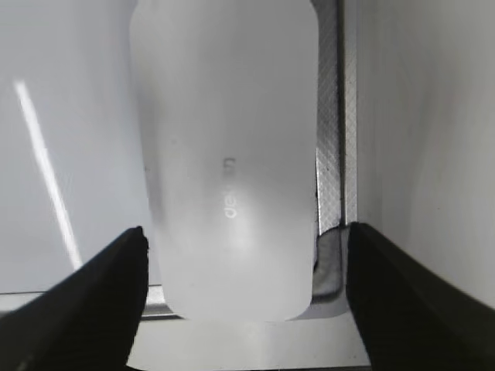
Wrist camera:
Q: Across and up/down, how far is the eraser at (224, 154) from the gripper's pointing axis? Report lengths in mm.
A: left 7 mm and up 23 mm
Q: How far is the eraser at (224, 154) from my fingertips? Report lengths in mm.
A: ~35 mm
